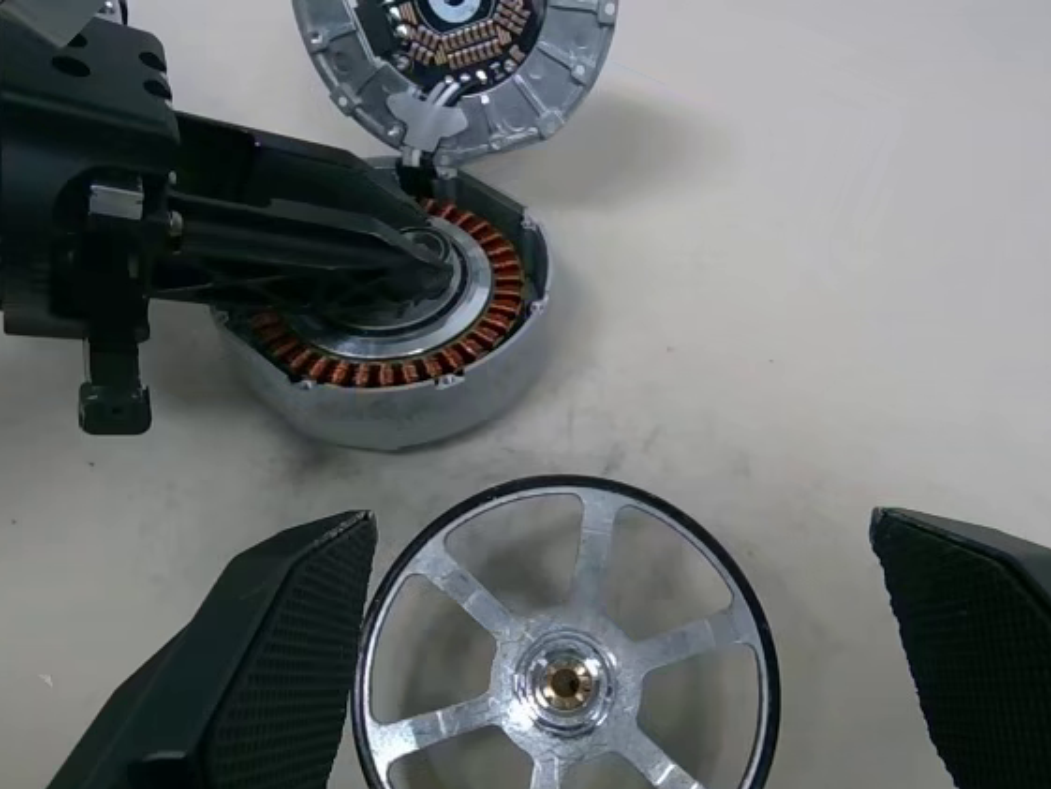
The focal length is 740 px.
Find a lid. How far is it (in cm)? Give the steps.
Position in the image: (448, 79)
Opposite edges: (328, 83), (592, 83)
Size in the image = 592 - 328 = 264 px
Actual size ~ 7.9 cm
Distance from the camera = focal length * actual size / size in the image = 740 * 7.9 / 264 = 22.1 cm
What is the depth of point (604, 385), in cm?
21.5
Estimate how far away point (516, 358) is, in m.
0.197
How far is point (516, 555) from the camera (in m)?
0.186
